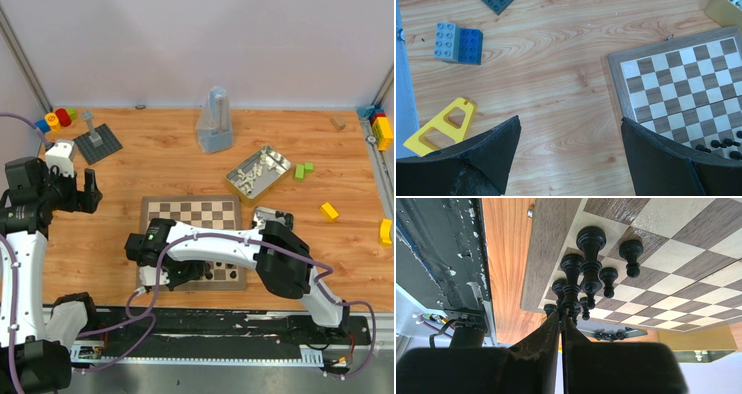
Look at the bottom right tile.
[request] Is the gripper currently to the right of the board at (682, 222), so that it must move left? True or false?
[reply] false
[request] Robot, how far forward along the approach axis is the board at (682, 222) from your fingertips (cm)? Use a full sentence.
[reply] The along-axis distance from the fingertips to the board at (682, 222) works out to 1.4 cm.
